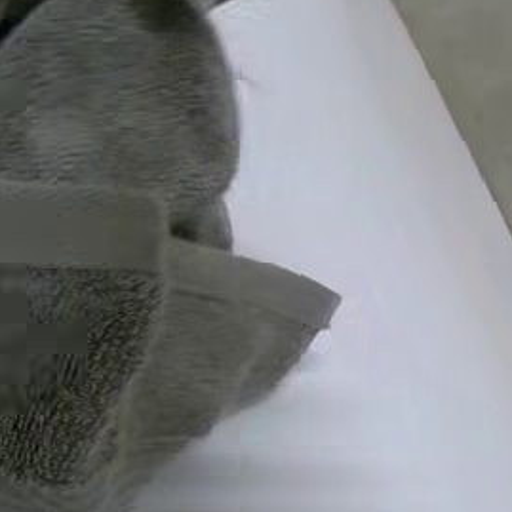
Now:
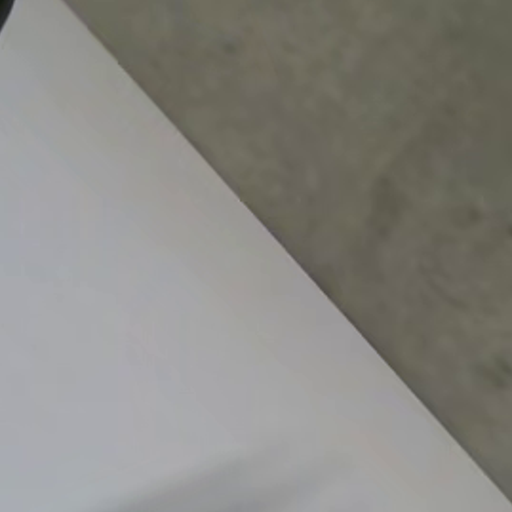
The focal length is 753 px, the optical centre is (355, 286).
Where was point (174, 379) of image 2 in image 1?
[437, 392]
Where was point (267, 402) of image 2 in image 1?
[509, 445]
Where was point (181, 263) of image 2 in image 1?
[463, 293]
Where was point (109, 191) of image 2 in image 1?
[418, 211]
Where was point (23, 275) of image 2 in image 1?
[343, 258]
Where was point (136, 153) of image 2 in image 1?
[444, 185]
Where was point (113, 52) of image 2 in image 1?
[442, 92]
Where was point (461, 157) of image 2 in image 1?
out of view
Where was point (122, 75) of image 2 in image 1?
[445, 114]
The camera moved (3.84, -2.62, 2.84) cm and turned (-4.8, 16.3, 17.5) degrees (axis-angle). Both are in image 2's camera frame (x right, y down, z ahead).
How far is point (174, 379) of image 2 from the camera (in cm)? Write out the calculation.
In image 1: (437, 392)
Lens distortion: small
With the camera's turn undone = (437, 392) rotated by (4.8, -16.3, -17.5) degrees = (243, 332)
Shift in x = 243 − 174 = 69 px
Pixels from centre = 243 − 355 = -112 px
Depth = (focal length × move right − pixels from centre × move ahead) ÷ shift = (753 × 3.84 − (-112) × 2.84) ÷ 69 = (2891.52 − (-318.08)) ÷ 69 = 3209.6 ÷ 69 = 46.5 cm
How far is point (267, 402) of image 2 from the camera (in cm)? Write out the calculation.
In image 1: (509, 445)
Lens distortion: small
With the camera's turn undone = (509, 445) rotated by (4.8, -16.3, -17.5) degrees = (325, 358)
Shift in x = 325 − 267 = 58 px
Pixels from centre = 325 − 355 = -30 px
Depth = (focal length × move right − pixels from centre × move ahead) ÷ shift = (753 × 3.84 − (-30) × 2.84) ÷ 58 = (2891.52 − (-85.2)) ÷ 58 = 2976.72 ÷ 58 = 51.3 cm
